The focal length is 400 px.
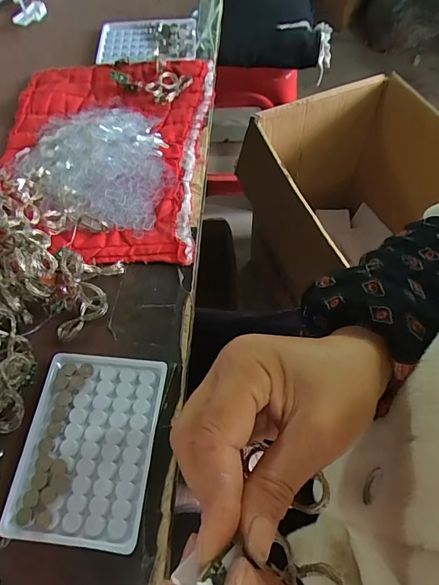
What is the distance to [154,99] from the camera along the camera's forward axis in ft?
1.567

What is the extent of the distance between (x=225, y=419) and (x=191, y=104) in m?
0.418

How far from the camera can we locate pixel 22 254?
0.330 meters

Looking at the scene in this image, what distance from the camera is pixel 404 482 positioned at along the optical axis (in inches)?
8.26

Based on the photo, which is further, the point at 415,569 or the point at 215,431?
the point at 415,569

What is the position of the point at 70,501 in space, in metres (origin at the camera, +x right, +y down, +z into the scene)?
(-0.104, 0.146, 0.280)

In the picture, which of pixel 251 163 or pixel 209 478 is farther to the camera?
pixel 251 163

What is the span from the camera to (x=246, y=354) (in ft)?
0.609

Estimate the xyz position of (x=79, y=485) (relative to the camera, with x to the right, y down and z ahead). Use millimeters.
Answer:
(-100, 137, 285)

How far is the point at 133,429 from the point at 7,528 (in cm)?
10.1

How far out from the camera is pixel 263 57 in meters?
0.890

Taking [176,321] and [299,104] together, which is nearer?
[176,321]

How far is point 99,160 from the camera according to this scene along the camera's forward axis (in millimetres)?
417

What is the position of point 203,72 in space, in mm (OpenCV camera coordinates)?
(-20, -277, 506)

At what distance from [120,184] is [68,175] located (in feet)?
0.180

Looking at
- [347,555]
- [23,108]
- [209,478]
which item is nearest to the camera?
[209,478]

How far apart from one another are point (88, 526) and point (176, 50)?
0.551m

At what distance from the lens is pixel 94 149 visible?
16.63 inches

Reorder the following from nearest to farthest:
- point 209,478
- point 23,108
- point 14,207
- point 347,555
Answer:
point 209,478, point 347,555, point 14,207, point 23,108

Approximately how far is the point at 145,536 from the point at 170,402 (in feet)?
0.298

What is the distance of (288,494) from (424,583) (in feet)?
0.292

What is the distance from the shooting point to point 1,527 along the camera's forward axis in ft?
0.888

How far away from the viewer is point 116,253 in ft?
1.251
